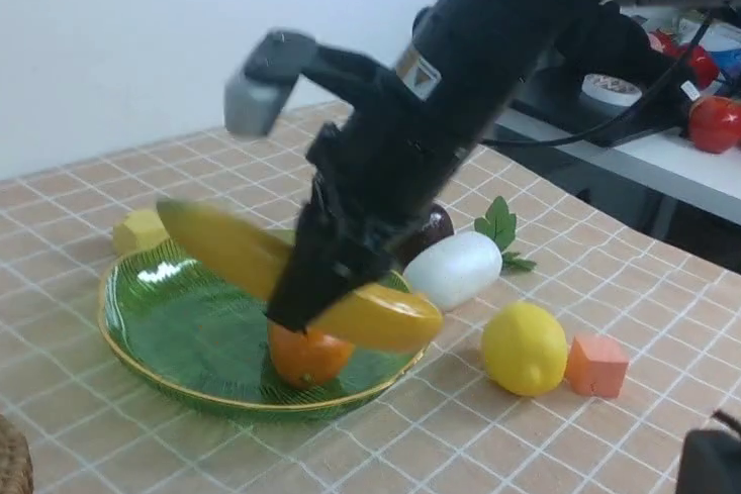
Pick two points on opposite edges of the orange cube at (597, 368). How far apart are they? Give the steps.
Actual size ≈ 5.0 cm
Opposite edges: (593, 396), (602, 335)
Size in the image = √((602 - 593)² + (396 - 335)²) = 62 px
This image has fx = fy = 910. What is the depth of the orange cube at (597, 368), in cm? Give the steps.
Depth = focal length · actual size / size in the image = 910 · 5.0 / 62 = 73.4 cm
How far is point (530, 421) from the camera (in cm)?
68.5
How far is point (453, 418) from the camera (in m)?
0.669
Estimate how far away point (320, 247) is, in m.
0.464
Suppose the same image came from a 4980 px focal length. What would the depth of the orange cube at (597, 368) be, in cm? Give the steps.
Depth = focal length · actual size / size in the image = 4980 · 5.0 / 62 = 401.6 cm
